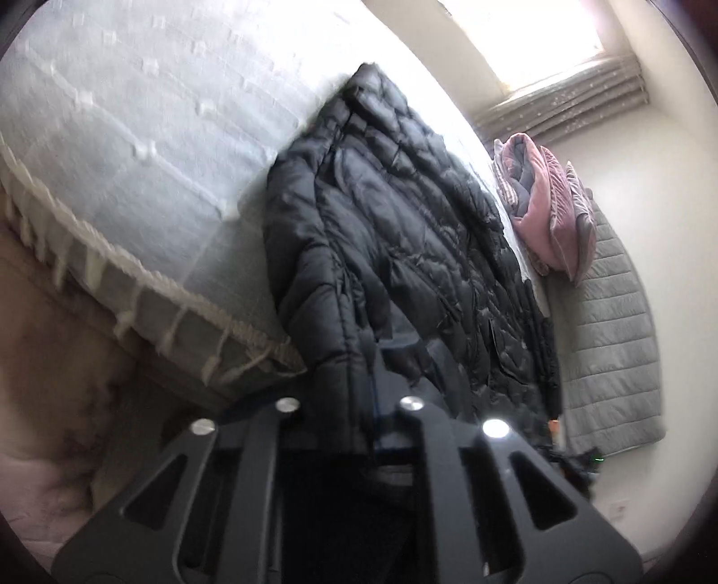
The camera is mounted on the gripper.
depth reading for the spot at column 145, row 215:
12.3 cm
Euclidean distance the spot at column 327, row 119 to the spot at column 291, row 423:
26.8 cm
the spot at column 396, row 50 observed depth:
74.7 cm
farther one between the spot at column 353, row 245 and the spot at column 327, row 119:
the spot at column 327, row 119
depth of the spot at column 566, row 285:
119.9 cm
the spot at column 291, row 423 depth (from camera):
7.7 cm
